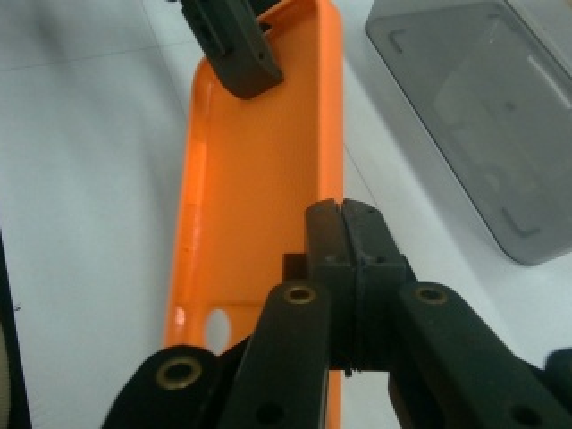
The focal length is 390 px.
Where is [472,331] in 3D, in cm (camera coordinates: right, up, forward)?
(2.9, -1.8, 5.9)

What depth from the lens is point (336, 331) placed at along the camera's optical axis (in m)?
0.08

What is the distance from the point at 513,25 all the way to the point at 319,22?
12.2cm

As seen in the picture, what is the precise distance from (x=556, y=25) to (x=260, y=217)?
0.39 m

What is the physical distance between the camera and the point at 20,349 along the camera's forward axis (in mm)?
184

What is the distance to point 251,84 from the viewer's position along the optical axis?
14.7 centimetres

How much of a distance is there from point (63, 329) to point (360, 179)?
18.4 centimetres

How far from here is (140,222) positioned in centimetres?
21.8

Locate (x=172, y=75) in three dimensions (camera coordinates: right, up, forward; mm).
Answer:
(-75, 92, 262)

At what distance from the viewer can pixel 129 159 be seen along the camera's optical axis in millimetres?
232

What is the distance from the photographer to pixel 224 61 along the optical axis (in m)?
0.15

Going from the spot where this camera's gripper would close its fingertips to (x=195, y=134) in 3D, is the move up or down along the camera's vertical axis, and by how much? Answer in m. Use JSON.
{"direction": "up", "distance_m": 0.041}

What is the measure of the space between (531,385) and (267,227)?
9.2 centimetres

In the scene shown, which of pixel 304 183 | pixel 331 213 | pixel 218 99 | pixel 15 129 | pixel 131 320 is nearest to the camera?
pixel 331 213

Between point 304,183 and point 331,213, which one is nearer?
point 331,213

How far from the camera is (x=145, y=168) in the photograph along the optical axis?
0.23 metres

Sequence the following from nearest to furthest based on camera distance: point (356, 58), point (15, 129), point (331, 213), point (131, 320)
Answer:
point (331, 213), point (131, 320), point (15, 129), point (356, 58)

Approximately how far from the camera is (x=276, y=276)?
123 millimetres

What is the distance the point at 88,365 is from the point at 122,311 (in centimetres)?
2.8

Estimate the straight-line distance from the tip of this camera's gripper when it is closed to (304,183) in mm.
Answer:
20

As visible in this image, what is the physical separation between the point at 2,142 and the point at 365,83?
0.23 metres

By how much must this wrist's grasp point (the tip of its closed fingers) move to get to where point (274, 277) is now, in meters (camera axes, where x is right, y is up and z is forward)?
(-0.017, -0.014, 0.012)

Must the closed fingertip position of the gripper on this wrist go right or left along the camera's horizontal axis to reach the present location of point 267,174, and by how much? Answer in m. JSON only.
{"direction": "left", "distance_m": 0.020}

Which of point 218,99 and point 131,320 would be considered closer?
point 218,99

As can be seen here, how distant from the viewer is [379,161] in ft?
0.85

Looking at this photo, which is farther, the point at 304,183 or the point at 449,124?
the point at 449,124

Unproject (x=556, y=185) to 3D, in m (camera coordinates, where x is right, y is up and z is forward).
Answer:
(0.138, 0.015, 0.191)
